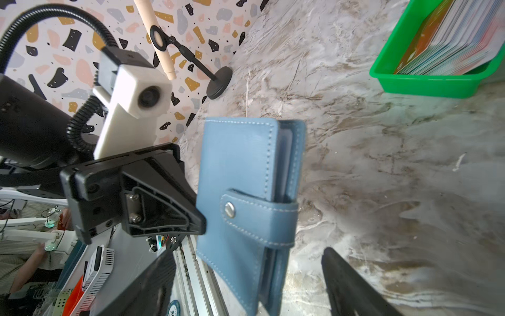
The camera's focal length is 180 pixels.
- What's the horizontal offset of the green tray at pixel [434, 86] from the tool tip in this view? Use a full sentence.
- The TCP must translate sideways to align with the green tray at pixel [434, 86], by 18.9 cm right.
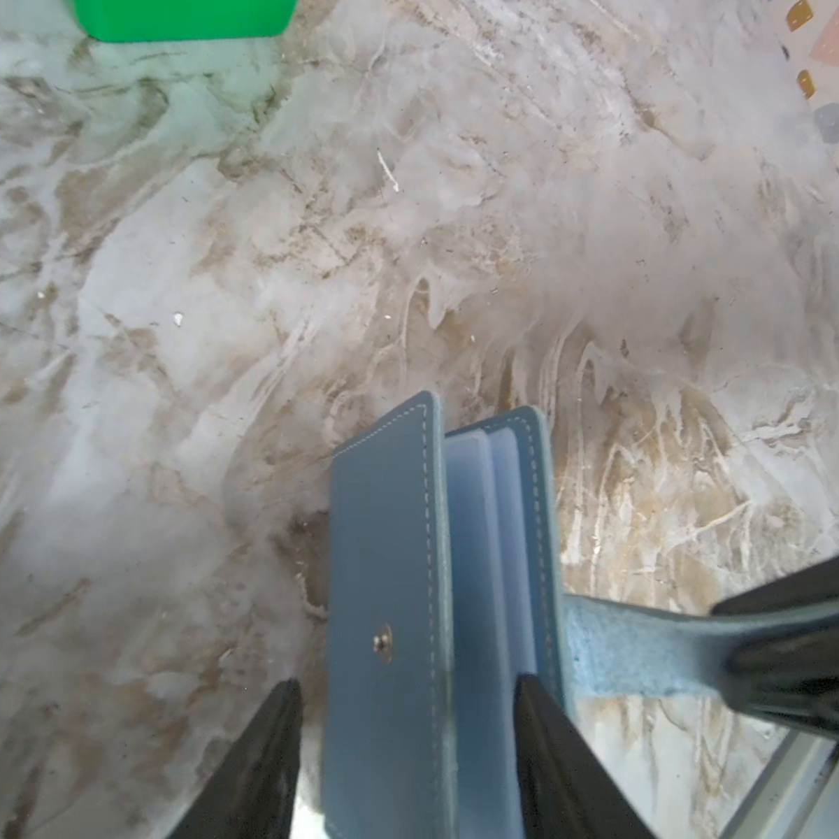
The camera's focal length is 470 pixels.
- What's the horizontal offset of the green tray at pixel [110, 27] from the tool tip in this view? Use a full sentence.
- The TCP must translate sideways to align with the green tray at pixel [110, 27], by 9.9 cm left.
